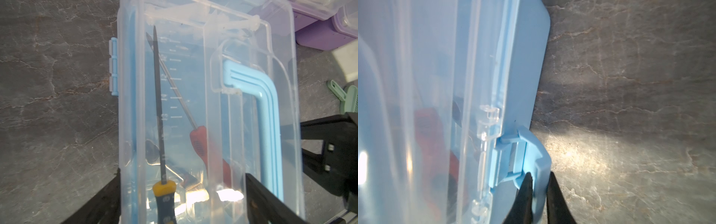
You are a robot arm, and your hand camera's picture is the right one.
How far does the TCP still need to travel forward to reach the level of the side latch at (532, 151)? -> 0.6cm
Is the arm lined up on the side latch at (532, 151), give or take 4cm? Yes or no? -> yes
